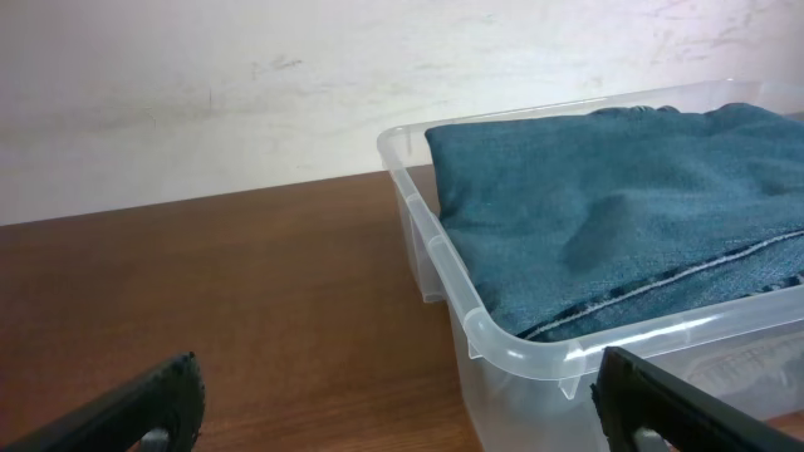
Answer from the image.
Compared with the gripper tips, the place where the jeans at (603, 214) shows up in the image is higher.
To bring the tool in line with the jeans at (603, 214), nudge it right.
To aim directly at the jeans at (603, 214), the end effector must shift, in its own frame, down.
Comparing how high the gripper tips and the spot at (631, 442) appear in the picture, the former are higher.
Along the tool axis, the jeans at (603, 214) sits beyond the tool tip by 16.9 centimetres.
